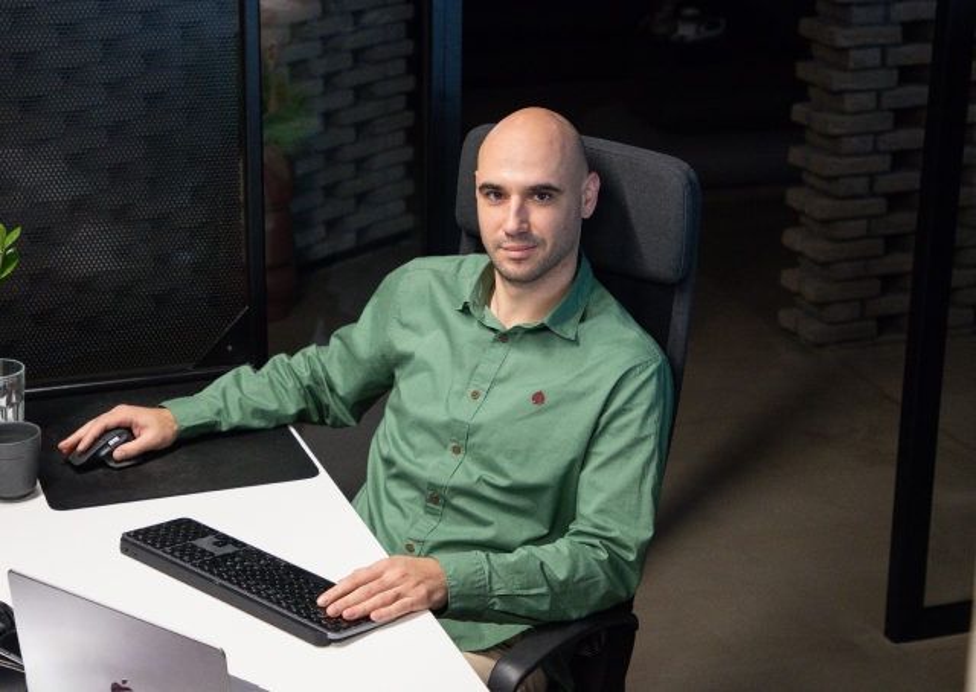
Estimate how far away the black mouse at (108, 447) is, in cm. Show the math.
Opposite edges: (66, 458), (133, 439)
Real span ≈ 10.5 cm
Apparent span = √((133 − 66)² + (458 − 439)²) = 70 px
Focal length ≈ 1390 px
Depth = focal length × real span / apparent span = 1390 × 10.5 / 70 = 208.5 cm
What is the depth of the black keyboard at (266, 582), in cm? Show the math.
Opposite edges: (141, 528), (364, 633)
Real span ≈ 31.1 cm
Apparent span = √((364 − 141)² + (633 − 528)²) = 246 px
Depth = focal length × real span / apparent span = 1390 × 31.1 / 246 = 175.7 cm
